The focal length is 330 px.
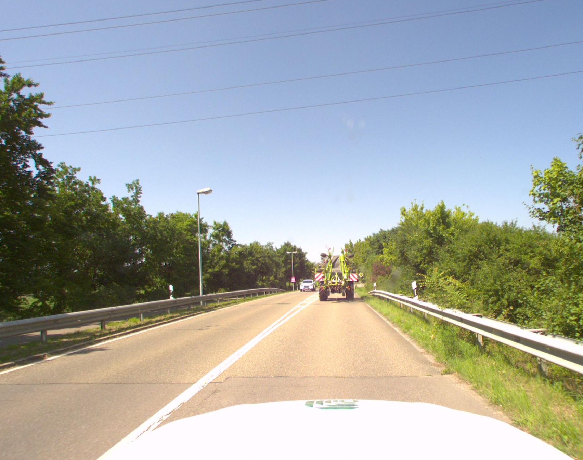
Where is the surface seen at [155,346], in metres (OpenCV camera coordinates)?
(-2.89, 2.50, 7.22)

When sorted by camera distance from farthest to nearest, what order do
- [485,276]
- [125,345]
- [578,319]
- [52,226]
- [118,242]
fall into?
[118,242] → [52,226] → [485,276] → [125,345] → [578,319]

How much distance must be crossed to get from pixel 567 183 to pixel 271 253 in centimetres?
5685

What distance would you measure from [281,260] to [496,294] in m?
63.1

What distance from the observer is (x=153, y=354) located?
6.44 meters

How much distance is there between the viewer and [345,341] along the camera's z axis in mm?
7122

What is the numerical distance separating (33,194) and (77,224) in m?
3.22

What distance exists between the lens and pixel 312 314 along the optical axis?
12962mm

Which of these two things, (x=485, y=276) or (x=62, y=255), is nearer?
(x=485, y=276)

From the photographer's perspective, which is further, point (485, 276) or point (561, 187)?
point (485, 276)

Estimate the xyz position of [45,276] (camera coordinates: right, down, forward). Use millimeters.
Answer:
(-10769, 2170, 15845)

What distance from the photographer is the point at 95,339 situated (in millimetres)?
8356

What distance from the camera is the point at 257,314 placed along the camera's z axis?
13606 millimetres

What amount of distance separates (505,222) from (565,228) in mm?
4803

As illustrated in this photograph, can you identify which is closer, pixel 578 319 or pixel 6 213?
pixel 578 319

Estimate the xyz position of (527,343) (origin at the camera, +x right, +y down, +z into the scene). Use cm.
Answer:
(303, 142, 380)

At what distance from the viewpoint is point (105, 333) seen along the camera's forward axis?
8915mm

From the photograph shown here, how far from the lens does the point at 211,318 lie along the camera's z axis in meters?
12.8

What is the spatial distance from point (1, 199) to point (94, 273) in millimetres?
9619

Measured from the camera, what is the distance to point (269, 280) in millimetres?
67977

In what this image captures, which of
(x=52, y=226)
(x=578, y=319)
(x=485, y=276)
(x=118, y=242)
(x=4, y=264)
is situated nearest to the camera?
(x=578, y=319)

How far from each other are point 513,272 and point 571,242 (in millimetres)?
3432

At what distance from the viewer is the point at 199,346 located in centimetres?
714
